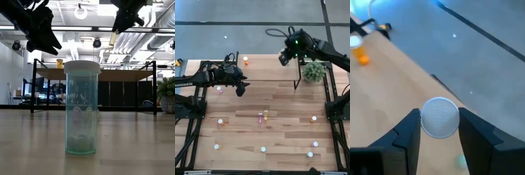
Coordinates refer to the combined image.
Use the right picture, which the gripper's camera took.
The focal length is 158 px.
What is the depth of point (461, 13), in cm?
193.4
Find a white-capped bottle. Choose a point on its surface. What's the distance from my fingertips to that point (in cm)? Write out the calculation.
Where the fingertips would meet: pixel (441, 114), depth ≈ 10.9 cm
White-capped bottle: pixel (438, 116), depth ≈ 10.0 cm
Forward = object depth − fingertip depth = 10.0 − 10.9 = -0.9 cm
Right of the fingertips ≈ -0.3 cm
Down from the fingertips ≈ 0.0 cm
Straight-line distance = √(forward² + right² + down²) = √((-0.9)² + (-0.3)² + 0.0²) = 0.9 cm
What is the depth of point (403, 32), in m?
1.762
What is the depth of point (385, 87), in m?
0.306
